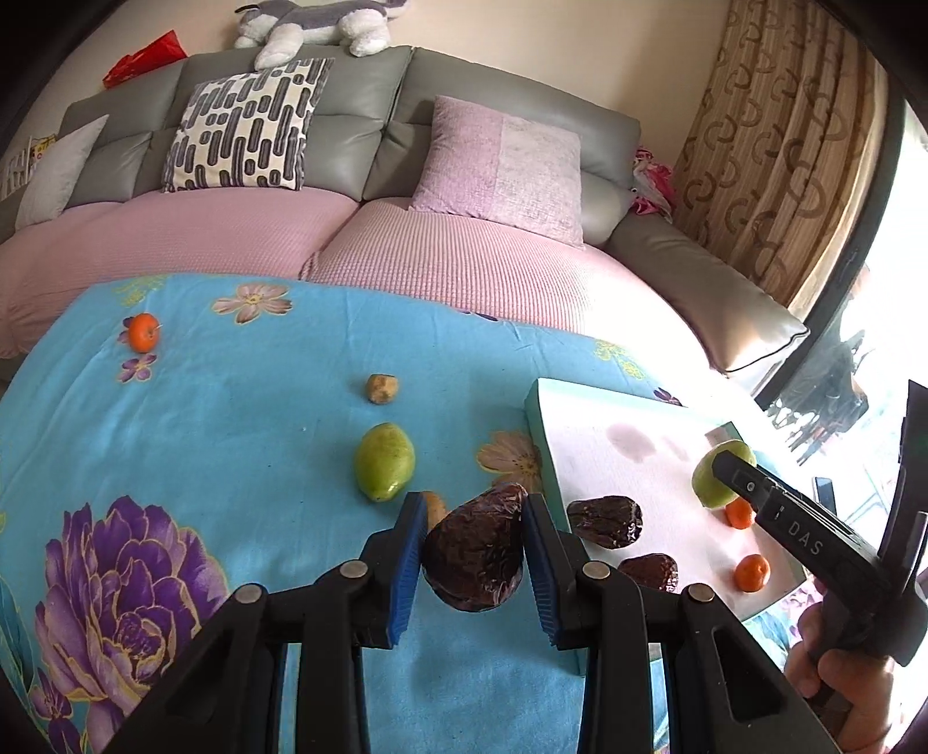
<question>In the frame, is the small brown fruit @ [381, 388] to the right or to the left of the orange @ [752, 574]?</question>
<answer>left</answer>
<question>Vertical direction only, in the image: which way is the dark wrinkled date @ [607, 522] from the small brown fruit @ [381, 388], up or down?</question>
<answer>down</answer>
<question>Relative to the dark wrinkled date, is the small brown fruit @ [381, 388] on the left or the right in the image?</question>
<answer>left</answer>
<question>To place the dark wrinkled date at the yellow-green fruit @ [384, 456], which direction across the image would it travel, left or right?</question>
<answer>left</answer>
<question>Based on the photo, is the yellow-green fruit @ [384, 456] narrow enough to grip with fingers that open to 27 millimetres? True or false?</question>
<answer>False</answer>
